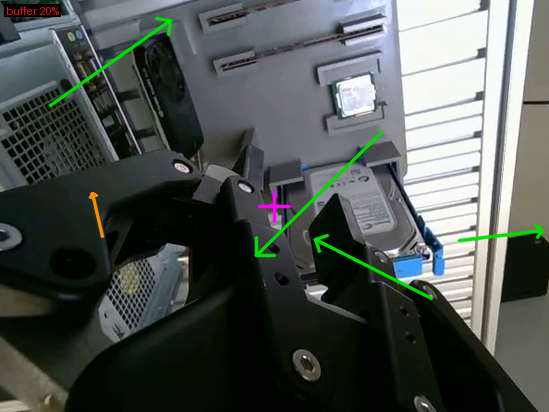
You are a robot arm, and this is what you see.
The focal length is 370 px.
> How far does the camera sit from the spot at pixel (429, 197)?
40.4 centimeters
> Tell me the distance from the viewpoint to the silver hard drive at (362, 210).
29.9 centimeters
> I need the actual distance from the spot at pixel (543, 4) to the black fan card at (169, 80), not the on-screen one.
114.8 centimeters
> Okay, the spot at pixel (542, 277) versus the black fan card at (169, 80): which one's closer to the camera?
The black fan card at (169, 80)
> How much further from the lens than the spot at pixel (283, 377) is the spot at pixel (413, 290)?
5.7 centimeters
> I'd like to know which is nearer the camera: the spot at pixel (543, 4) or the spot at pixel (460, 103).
The spot at pixel (460, 103)
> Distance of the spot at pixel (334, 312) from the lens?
8.8 centimeters
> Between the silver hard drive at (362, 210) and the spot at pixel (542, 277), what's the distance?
144.7 centimeters
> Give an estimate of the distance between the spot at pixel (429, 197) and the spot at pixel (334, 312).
35.5 centimeters
